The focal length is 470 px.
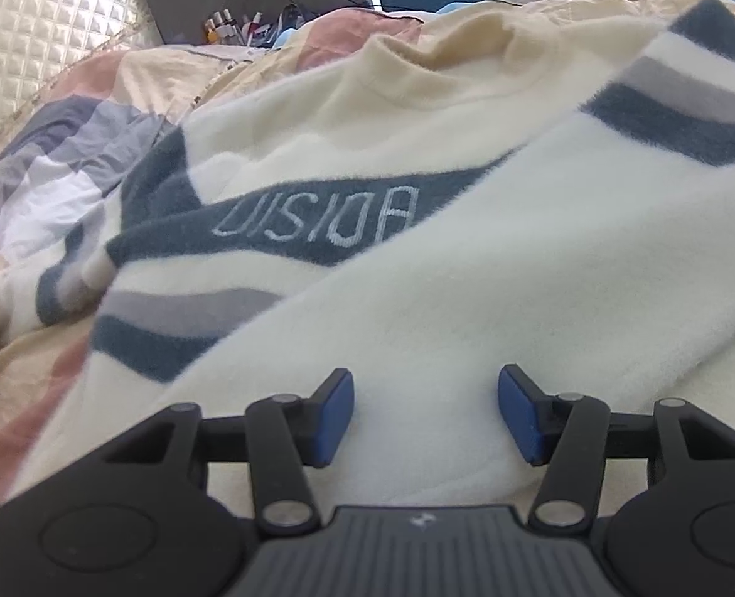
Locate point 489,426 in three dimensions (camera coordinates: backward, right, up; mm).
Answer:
(-129, 35, -38)

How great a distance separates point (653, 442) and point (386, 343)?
0.11 metres

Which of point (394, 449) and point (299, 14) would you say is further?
point (299, 14)

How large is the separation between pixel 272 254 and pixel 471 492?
17.3cm

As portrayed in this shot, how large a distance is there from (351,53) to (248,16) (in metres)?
0.98

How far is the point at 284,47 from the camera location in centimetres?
53.9

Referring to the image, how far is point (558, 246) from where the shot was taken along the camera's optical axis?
0.16 m

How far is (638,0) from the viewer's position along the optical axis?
40.4cm

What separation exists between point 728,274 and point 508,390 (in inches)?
3.82

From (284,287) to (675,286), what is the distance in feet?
0.57

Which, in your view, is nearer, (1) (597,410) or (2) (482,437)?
(1) (597,410)

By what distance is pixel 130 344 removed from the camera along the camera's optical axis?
22.1 centimetres

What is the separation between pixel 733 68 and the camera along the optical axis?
0.18 metres

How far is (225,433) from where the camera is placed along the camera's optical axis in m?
0.09

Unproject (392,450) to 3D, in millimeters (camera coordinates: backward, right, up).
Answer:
(-139, 7, -47)

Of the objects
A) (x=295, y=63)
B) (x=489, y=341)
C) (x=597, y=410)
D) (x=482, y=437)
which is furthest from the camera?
(x=295, y=63)

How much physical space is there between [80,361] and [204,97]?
0.49 m

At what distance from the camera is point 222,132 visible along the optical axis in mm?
394

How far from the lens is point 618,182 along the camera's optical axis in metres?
0.18

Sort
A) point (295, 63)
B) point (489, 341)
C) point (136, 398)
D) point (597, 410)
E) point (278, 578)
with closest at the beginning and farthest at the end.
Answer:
point (278, 578) < point (597, 410) < point (489, 341) < point (136, 398) < point (295, 63)

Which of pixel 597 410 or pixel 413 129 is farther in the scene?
pixel 413 129

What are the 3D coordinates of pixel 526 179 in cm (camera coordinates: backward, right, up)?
(-20.1, 7.3, 5.5)

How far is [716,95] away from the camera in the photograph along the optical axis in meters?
0.17
